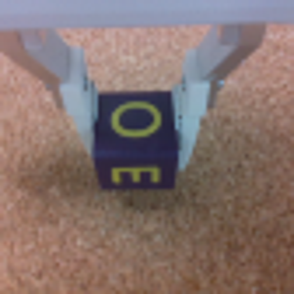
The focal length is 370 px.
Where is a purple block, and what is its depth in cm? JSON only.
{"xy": [134, 141], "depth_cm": 16.3}
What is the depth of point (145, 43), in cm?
25.7
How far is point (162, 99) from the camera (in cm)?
17.5
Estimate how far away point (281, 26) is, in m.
0.265
